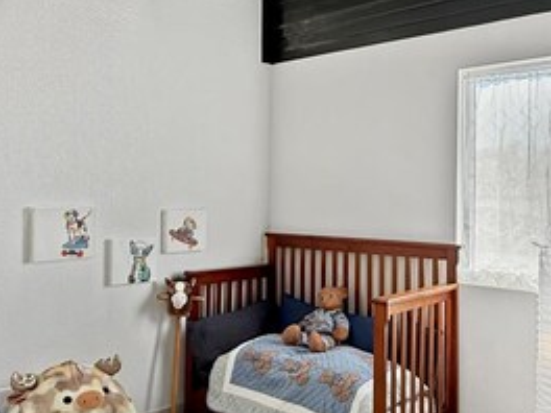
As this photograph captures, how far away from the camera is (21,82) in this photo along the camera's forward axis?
130 inches

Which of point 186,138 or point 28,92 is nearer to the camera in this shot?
point 28,92

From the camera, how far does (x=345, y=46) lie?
13.1 feet

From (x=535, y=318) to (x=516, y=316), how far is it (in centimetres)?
9

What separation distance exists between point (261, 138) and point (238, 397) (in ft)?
5.63

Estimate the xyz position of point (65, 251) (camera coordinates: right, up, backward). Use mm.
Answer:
(-1080, -222, -3494)

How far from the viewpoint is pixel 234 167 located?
431cm

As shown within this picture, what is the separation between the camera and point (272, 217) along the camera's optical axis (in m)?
4.53

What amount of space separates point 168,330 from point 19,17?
6.28 ft

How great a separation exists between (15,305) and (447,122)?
7.89ft

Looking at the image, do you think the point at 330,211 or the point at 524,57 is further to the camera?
the point at 330,211

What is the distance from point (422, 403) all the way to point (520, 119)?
4.84 ft

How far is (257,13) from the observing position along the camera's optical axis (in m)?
4.40

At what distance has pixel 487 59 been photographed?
3365mm

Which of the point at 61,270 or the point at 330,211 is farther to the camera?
the point at 330,211

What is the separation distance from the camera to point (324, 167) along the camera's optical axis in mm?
4179

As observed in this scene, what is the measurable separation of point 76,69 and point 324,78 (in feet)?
4.96

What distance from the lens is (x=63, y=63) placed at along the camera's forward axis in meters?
3.46

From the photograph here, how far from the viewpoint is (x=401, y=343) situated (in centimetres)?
326

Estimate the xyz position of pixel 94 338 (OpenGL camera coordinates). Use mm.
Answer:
(-964, -699, -3662)

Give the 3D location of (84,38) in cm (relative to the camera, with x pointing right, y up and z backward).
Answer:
(-102, 91, -354)
